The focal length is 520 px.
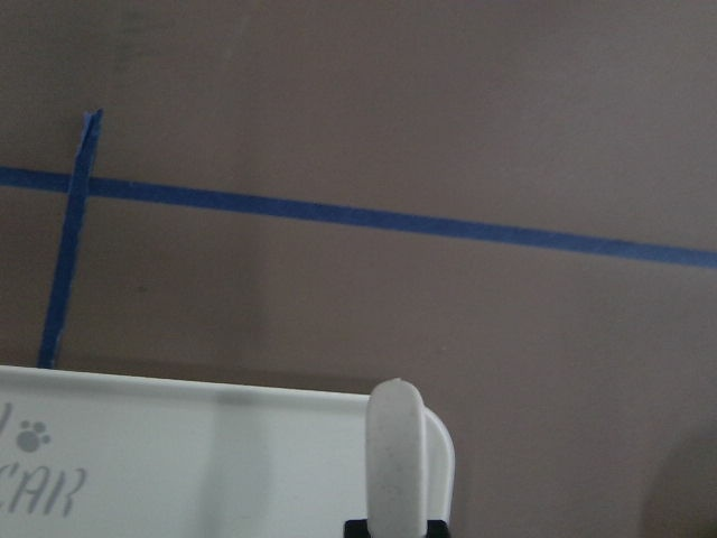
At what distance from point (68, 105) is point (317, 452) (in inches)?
8.47

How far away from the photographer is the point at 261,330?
26.4 centimetres

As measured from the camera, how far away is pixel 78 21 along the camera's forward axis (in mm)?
268

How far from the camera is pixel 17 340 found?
25.5 cm

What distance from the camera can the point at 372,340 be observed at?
26.8 cm

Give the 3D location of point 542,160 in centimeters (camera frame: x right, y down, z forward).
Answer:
(9.9, -6.0, 28.1)

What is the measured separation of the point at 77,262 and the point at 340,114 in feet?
0.501

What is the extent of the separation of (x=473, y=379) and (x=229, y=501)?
135 millimetres

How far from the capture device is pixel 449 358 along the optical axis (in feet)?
0.885

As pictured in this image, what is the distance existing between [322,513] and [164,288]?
0.136 metres

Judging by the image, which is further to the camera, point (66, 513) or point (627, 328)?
point (627, 328)

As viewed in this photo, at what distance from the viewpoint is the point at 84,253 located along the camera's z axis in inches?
10.26

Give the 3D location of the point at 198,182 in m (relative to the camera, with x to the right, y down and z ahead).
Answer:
(-0.082, -0.046, 0.267)

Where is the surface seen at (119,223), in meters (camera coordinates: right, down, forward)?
(-0.121, -0.024, 0.263)

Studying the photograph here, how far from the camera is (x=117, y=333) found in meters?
0.259

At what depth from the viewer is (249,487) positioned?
253 millimetres

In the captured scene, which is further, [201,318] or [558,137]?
[558,137]

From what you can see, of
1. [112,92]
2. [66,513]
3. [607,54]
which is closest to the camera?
[66,513]

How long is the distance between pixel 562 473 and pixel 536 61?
0.220 meters

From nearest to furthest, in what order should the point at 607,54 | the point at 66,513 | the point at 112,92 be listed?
the point at 66,513 → the point at 112,92 → the point at 607,54

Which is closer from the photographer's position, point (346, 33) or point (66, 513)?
point (66, 513)

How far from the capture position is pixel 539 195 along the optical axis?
0.280 m
